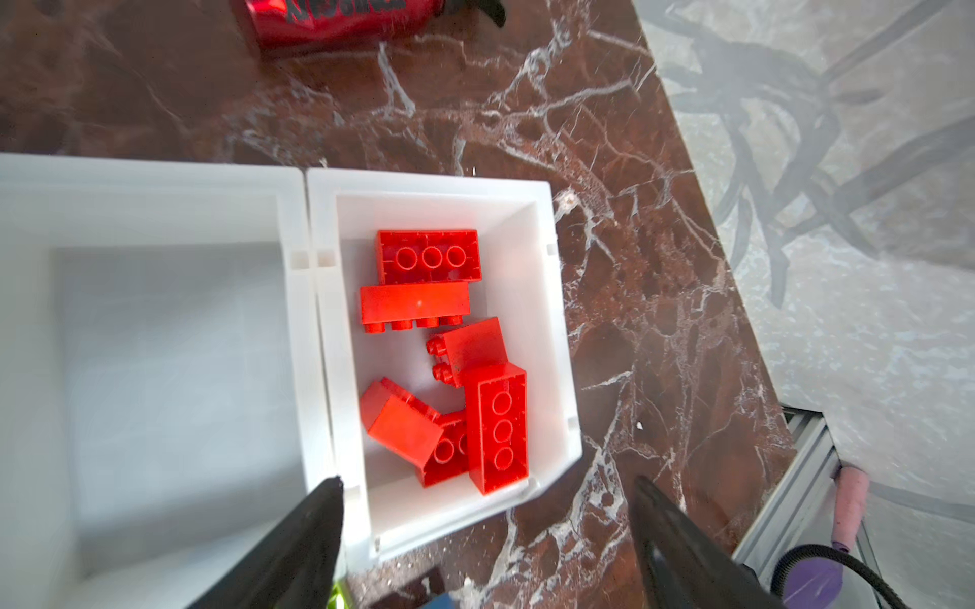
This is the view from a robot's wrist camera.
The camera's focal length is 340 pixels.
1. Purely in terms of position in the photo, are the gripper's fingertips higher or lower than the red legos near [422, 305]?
lower
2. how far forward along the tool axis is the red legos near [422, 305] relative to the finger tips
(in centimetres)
11.6
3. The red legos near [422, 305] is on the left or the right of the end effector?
left
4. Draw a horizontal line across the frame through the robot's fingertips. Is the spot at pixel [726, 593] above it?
no
